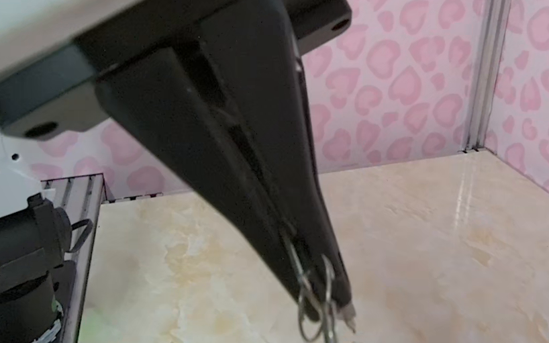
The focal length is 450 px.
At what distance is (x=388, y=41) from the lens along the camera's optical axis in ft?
2.660

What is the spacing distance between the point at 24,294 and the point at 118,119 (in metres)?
0.415

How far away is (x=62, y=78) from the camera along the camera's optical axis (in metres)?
0.110

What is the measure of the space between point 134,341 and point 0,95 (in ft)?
1.431

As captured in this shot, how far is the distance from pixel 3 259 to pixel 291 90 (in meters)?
0.398

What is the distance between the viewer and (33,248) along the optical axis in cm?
43.9

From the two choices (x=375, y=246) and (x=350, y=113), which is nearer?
(x=375, y=246)

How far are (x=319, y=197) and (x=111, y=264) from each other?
53.9cm

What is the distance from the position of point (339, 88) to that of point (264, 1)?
0.747 meters

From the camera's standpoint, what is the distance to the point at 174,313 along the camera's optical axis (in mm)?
535

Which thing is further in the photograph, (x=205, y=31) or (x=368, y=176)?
(x=368, y=176)

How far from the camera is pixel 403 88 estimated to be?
2.814 feet

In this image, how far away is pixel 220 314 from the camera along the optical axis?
52.9 centimetres

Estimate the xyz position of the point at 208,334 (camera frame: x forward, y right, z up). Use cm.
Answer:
(50.8, -6.4, -15.6)

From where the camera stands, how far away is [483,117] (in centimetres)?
89.2

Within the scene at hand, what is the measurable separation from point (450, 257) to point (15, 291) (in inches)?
19.06

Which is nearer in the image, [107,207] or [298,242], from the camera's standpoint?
[298,242]

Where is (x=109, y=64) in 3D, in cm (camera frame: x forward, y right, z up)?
(10.8, -3.7, 2.4)

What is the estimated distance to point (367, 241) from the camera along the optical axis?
2.062 ft

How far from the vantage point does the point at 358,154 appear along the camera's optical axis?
89.6 cm

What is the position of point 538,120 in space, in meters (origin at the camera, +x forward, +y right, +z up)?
(0.763, 0.485, 0.086)

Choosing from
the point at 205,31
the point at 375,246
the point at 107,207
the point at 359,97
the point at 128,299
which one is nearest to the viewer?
the point at 205,31

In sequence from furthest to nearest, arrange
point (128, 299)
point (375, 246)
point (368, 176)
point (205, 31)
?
point (368, 176) → point (375, 246) → point (128, 299) → point (205, 31)
